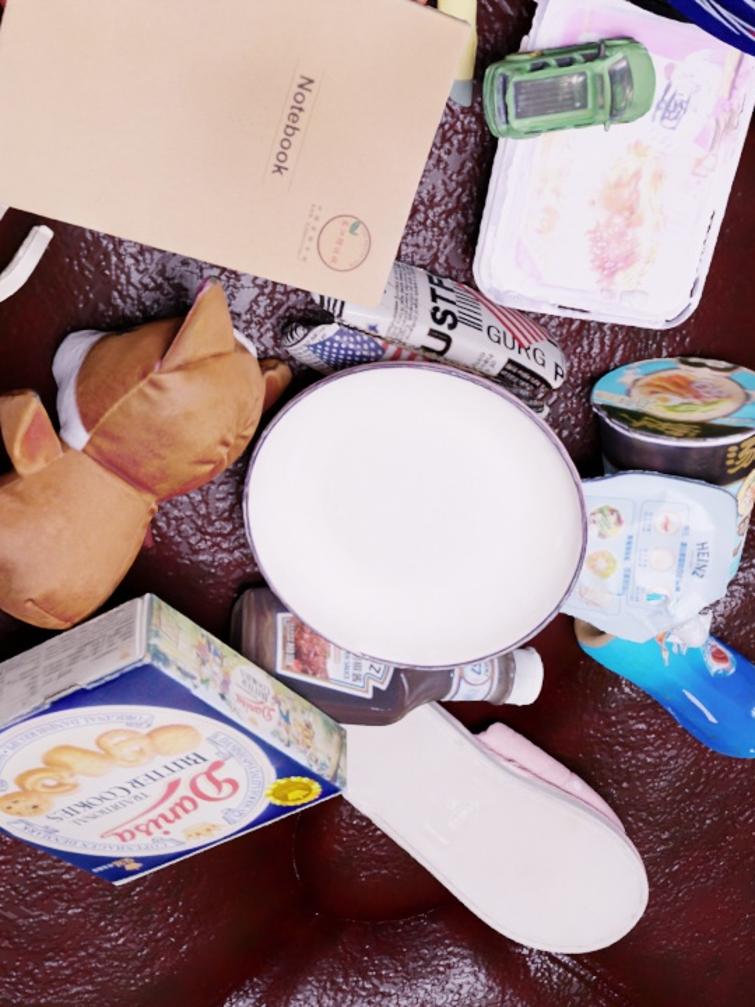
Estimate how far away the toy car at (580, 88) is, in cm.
64.6
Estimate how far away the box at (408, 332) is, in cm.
73.2
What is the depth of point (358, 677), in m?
0.767
